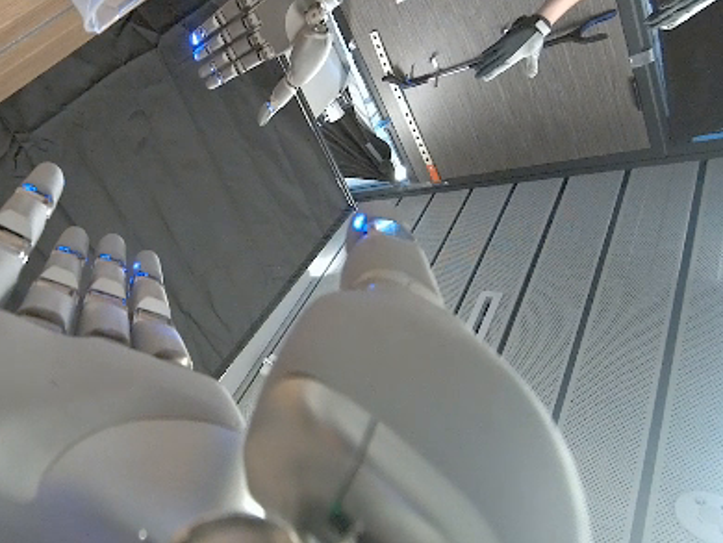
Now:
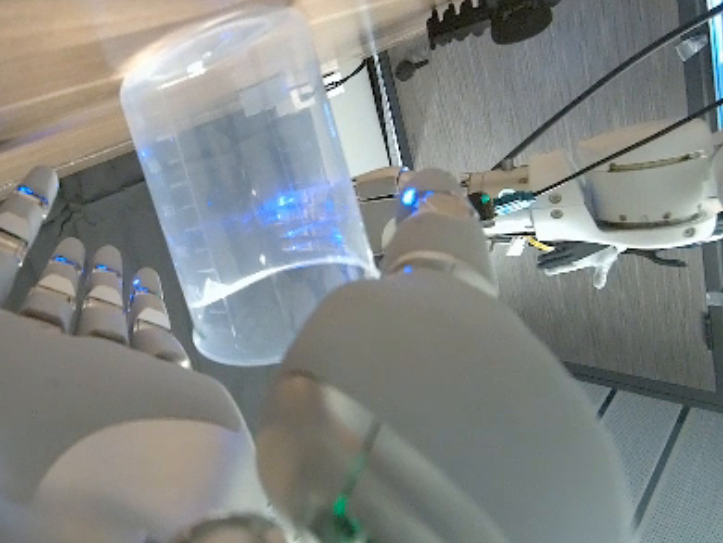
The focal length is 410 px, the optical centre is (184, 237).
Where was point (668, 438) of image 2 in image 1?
[615, 201]
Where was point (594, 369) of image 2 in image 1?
[547, 165]
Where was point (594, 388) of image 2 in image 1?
[548, 183]
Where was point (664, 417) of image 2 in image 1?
[610, 186]
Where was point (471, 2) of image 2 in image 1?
out of view
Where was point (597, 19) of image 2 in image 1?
out of view
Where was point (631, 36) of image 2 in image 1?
out of view
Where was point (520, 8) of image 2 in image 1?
out of view
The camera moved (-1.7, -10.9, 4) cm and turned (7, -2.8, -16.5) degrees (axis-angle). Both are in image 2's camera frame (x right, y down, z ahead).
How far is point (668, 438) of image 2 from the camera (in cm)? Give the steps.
Match in image 1: (615, 201)
Lens distortion: small, but non-square pixels can throw off triangulation
Depth by eye ≈ 149.0 cm
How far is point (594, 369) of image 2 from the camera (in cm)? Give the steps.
Match in image 1: (547, 165)
Lens distortion: small, but non-square pixels can throw off triangulation
Depth by eye ≈ 178.9 cm
